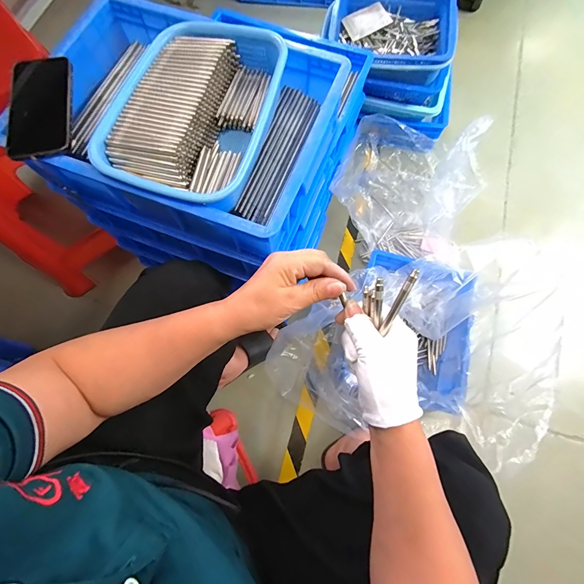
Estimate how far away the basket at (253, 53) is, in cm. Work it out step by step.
Opposite edges: (224, 24), (162, 195)
Real size ≈ 25.9 cm
Size in the image = √((224 - 162)² + (195 - 24)²) = 182 px
Focal length ≈ 320 px
Distance = focal length × real size / size in the image = 320 × 25.9 / 182 = 45.5 cm
